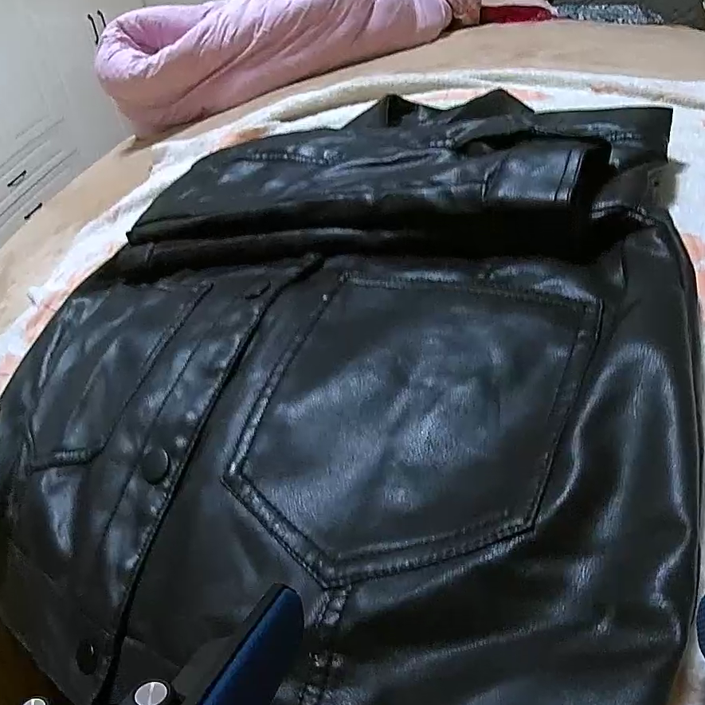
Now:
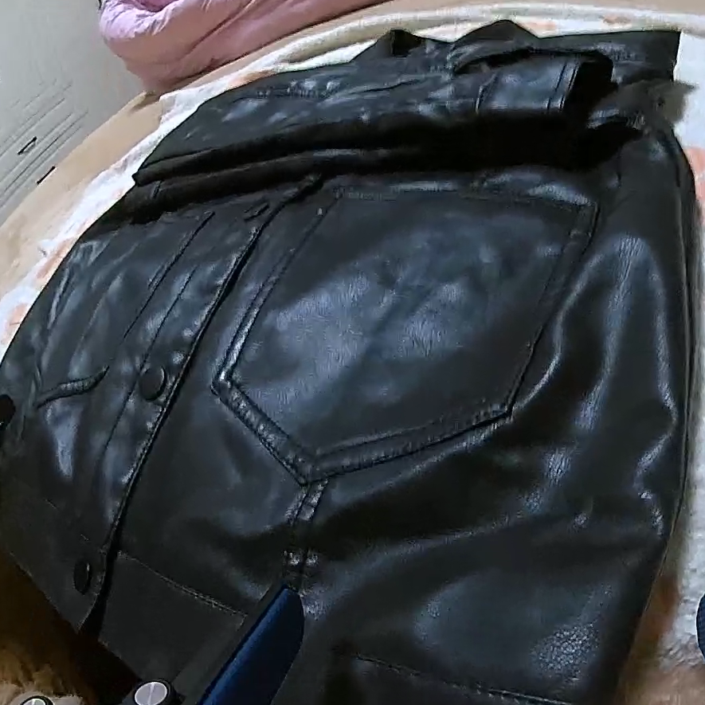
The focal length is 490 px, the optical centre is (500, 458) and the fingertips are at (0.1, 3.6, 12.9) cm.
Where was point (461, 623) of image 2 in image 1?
out of view
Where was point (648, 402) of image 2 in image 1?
[663, 515]
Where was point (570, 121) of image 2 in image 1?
[576, 213]
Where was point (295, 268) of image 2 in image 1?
[302, 358]
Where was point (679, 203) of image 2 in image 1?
[685, 306]
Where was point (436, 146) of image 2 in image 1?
[440, 231]
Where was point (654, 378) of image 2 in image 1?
[668, 492]
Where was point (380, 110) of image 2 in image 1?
[383, 190]
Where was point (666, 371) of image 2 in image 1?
[679, 485]
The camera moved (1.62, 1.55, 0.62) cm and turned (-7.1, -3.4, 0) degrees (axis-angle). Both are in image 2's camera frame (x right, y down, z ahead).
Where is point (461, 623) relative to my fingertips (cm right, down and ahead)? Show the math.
In image 1: out of view, so can't triangulate
Depth: about 12.1 cm
Right of the camera: about -1.0 cm
Down from the camera: about 4.3 cm
From the fingertips = (right, down, depth) - fingertips = (-1.0, 4.3, 12.1) - (0.1, 3.6, 12.9) = (-1.1, 0.7, -0.8) cm
Between the fingers? yes
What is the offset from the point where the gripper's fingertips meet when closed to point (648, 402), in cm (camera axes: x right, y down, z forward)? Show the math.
In image 1: (663, 515)
Lens distortion: too large to triangulate
Depth: about 13.4 cm
Right of the camera: about 4.2 cm
Down from the camera: about -1.6 cm
From the fingertips = (right, down, depth) - fingertips = (4.2, -1.6, 13.4) - (0.1, 3.6, 12.9) = (4.1, -5.2, 0.5) cm
Between the fingers? no
